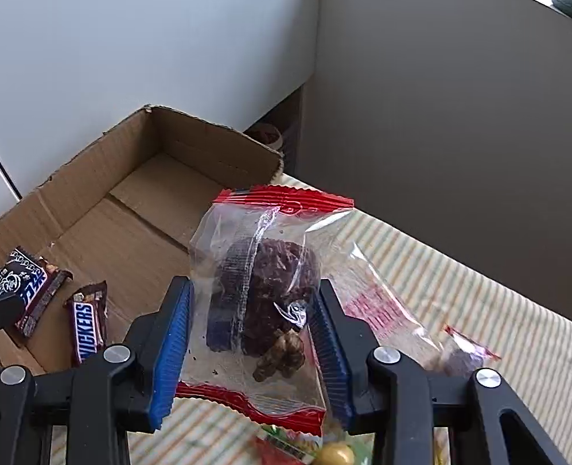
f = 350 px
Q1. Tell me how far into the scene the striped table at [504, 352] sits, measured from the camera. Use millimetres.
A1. 249 millimetres from the camera.

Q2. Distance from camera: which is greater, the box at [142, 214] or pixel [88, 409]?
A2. The box at [142, 214] is deeper.

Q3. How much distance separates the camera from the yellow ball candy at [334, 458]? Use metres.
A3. The yellow ball candy at [334, 458] sits about 0.192 metres away.

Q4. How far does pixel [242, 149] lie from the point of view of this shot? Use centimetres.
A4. I'd say 30.0 centimetres.

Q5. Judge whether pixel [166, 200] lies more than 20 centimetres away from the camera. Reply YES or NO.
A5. YES

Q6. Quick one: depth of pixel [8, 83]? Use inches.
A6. About 8.4 inches.

